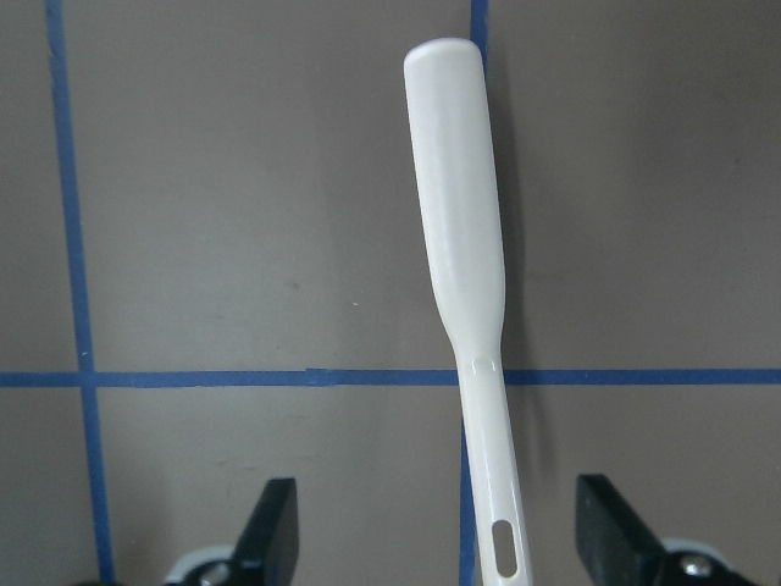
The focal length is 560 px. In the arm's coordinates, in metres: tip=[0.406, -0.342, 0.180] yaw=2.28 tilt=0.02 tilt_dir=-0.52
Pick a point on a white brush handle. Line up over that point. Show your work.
White brush handle: pixel (443, 70)
Where the gripper would land: (418, 357)
Offset right in the picture ≈ 0.012 m
Offset up in the picture ≈ 0.153 m
Picture right, in the arm's axes = (cos(yaw), sin(yaw)) = (cos(2.28), sin(2.28)) = (-0.651, 0.759)
Picture up, in the arm's axes = (-sin(yaw), cos(yaw)) = (-0.759, -0.651)
Move = offset right × picture right + offset up × picture up = 0.012 × (-0.651, 0.759) + 0.153 × (-0.759, -0.651) = (-0.124, -0.090) m
New position = tip + move = (0.406, -0.342) + (-0.124, -0.090) = (0.282, -0.432) m
Length of the move = √((-0.124)² + (-0.090)²) = 0.153 m
Lined up to begin with (within 0.02 m)? 0.153 ≥ 0.02, so no
